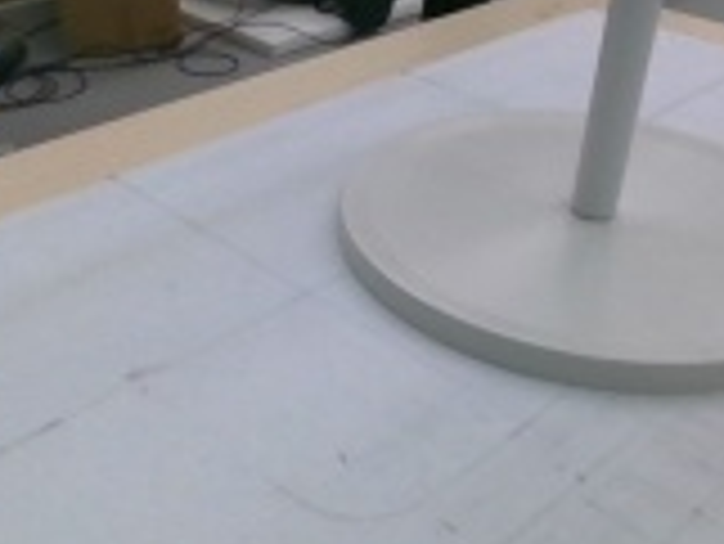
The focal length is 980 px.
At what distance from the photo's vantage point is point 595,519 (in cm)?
28.2

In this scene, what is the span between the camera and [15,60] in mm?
1160

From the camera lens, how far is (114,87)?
2167 millimetres

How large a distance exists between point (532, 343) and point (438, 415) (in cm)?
4.3

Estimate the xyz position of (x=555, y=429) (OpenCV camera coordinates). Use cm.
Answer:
(6.1, 5.0, 31.4)

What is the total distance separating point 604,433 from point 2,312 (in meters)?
0.214

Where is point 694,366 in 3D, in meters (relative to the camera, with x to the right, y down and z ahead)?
(0.110, 0.031, 0.330)

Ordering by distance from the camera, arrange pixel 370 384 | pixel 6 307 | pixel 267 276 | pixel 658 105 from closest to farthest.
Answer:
pixel 370 384, pixel 6 307, pixel 267 276, pixel 658 105

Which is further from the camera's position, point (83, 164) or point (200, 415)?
point (83, 164)

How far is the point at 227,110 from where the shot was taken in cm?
51.7

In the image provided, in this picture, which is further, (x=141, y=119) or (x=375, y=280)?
(x=141, y=119)

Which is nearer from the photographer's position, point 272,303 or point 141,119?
point 272,303

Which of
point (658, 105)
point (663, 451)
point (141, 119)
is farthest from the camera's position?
point (658, 105)

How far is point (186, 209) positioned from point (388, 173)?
0.299 feet

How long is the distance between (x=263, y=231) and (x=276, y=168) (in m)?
0.059

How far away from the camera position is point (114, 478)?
284 millimetres

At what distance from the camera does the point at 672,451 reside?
309 millimetres

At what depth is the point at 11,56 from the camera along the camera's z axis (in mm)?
1155

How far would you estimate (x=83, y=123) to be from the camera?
2008mm

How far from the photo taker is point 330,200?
0.436 m

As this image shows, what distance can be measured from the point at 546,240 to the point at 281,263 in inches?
4.17

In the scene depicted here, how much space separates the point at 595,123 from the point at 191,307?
6.82 inches

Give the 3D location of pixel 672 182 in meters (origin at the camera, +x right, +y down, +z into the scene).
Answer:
(0.138, -0.040, 0.445)
